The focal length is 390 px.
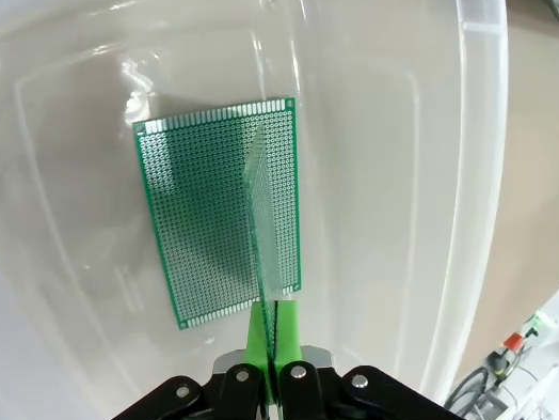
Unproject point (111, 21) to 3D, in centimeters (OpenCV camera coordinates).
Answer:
(-7.0, -8.0, 13.9)

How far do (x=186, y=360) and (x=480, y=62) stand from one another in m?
0.22

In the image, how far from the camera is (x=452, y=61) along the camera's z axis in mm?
124

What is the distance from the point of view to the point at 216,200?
0.629 ft

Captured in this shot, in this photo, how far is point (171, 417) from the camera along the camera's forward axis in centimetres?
8.9

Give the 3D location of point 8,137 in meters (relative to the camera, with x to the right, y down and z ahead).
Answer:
(-0.117, -0.032, 0.136)

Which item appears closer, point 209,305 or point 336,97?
point 336,97

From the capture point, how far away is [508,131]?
290 mm

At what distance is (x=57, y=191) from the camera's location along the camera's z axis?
6.12 inches

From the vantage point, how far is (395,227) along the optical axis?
188 millimetres

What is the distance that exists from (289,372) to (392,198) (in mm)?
107

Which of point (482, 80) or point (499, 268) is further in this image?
point (499, 268)

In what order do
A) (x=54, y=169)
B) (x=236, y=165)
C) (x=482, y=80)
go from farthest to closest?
1. (x=236, y=165)
2. (x=54, y=169)
3. (x=482, y=80)

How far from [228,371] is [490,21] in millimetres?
138

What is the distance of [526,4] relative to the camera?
9.75 inches

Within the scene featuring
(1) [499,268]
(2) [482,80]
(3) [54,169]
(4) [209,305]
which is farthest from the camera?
(1) [499,268]

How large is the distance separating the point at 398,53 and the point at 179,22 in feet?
0.31

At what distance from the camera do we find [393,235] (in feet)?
0.63

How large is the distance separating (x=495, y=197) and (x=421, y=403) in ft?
0.28

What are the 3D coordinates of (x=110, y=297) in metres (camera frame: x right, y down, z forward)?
(-0.089, 0.046, 0.186)

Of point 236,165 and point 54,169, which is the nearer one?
point 54,169

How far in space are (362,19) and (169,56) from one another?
0.283 ft

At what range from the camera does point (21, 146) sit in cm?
14.1
